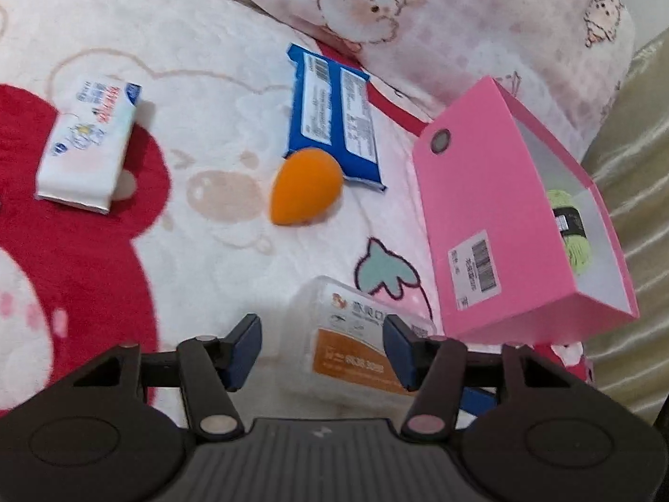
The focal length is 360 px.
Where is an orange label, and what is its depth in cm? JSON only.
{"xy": [345, 358], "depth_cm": 14.6}
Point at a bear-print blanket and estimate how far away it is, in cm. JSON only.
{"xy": [40, 286], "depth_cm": 12.0}
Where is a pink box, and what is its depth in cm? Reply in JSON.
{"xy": [485, 187], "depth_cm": 24.0}
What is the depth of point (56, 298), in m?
0.123
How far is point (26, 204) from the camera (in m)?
0.127
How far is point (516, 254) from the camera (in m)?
0.204
